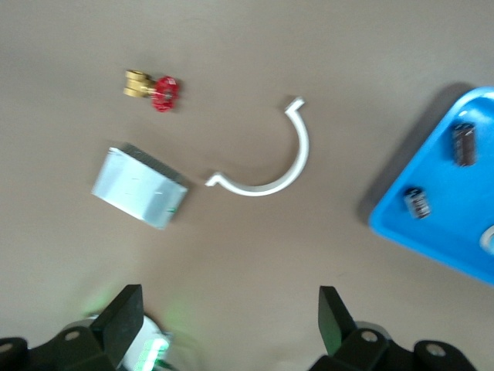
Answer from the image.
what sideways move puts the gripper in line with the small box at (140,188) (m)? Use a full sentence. To line the gripper up with the small box at (140,188), it needs to move 0.167m to the left.
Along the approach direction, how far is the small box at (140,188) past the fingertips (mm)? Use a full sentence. For the fingertips to be even with the small box at (140,188), the arm must advance 326mm.
